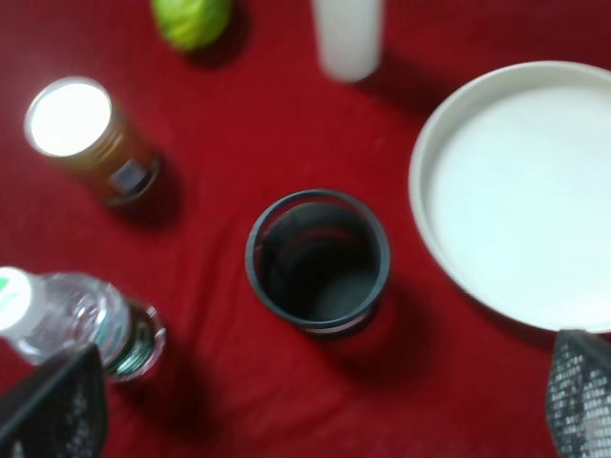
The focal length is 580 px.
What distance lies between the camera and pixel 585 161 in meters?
0.462

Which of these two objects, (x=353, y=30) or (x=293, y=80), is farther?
(x=293, y=80)

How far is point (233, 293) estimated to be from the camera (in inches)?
17.83

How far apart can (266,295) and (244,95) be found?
0.209m

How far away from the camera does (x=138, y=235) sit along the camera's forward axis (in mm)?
473

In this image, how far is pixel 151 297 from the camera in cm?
45.7

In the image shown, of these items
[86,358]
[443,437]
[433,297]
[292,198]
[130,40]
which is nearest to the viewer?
[86,358]

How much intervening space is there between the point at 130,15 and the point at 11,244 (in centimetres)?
23.1

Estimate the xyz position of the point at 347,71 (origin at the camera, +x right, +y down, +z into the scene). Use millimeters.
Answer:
(34, -133, 491)

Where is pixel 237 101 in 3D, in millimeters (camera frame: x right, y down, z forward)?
(-61, -111, 504)

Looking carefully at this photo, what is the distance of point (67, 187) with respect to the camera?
489 mm

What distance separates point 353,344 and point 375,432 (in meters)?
0.063

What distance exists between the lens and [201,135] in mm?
496

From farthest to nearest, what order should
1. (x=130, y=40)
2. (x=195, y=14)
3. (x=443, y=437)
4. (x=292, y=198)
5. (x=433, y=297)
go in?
(x=130, y=40)
(x=195, y=14)
(x=433, y=297)
(x=443, y=437)
(x=292, y=198)

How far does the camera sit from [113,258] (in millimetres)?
468

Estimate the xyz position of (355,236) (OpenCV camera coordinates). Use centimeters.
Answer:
(3.4, 0.5, 41.4)

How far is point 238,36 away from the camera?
52.4 centimetres

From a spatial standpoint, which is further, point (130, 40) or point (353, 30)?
point (130, 40)

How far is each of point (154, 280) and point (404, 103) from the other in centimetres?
25.3

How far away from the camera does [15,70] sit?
0.529 m

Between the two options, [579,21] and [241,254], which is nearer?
[241,254]

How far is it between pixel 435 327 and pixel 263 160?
0.634 feet

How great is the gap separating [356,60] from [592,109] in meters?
0.194
